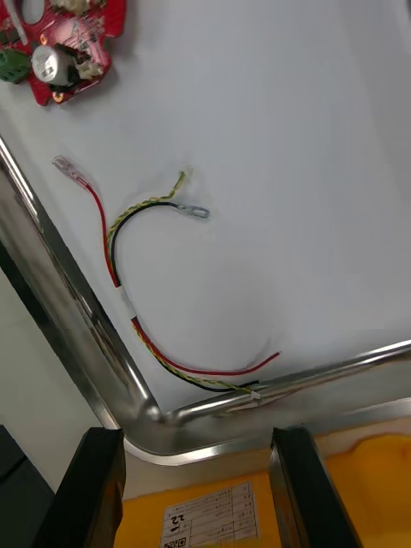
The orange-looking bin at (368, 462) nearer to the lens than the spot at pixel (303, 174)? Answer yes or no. No.
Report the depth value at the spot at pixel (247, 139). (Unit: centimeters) Approx. 17.3 cm.
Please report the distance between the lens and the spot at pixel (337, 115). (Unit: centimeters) Approx. 16.3 cm.
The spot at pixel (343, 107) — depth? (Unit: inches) Approx. 6.3 in.
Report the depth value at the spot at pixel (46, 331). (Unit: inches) Approx. 7.9 in.
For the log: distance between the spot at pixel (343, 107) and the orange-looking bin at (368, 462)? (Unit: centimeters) Approx. 21.1 cm.
